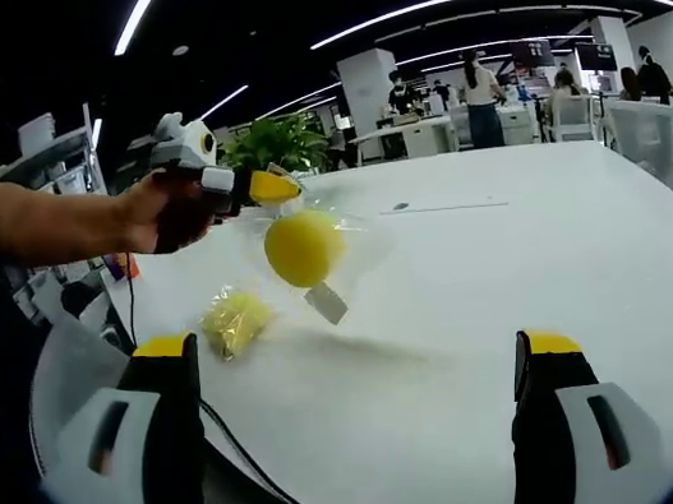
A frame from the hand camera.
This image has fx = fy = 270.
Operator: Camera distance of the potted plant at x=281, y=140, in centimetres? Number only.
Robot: 81.3
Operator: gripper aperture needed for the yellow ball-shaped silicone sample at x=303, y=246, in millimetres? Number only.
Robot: 76
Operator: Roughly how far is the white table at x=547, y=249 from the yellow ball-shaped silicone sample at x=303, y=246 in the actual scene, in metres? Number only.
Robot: 0.337
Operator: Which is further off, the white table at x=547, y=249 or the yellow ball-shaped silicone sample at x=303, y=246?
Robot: white table
